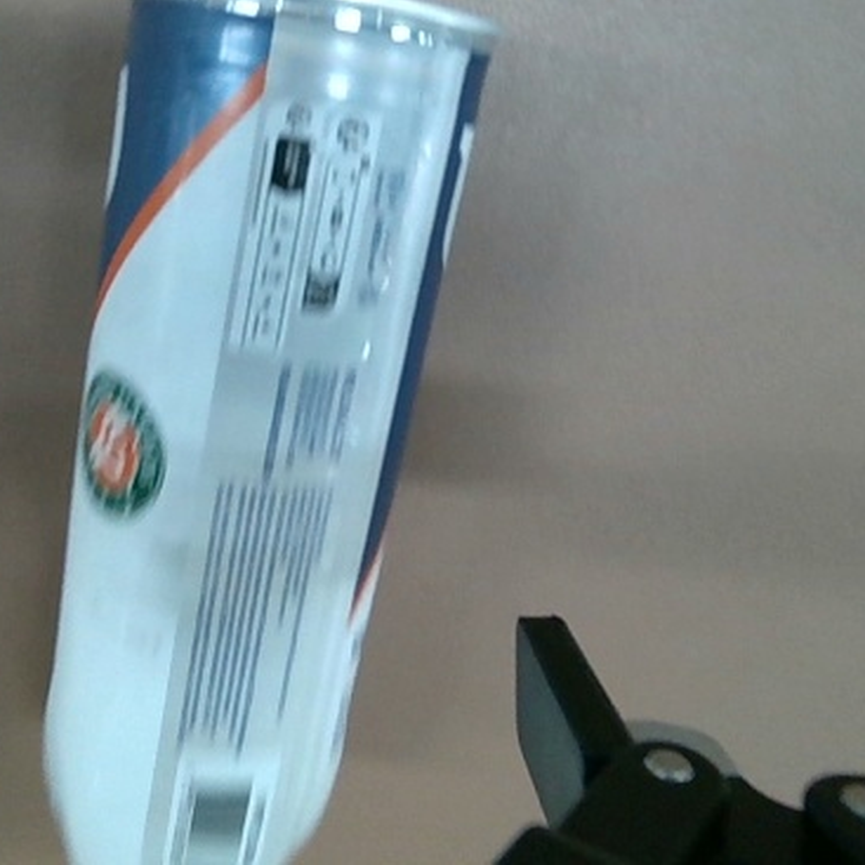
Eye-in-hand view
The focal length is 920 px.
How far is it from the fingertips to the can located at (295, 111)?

9.2cm

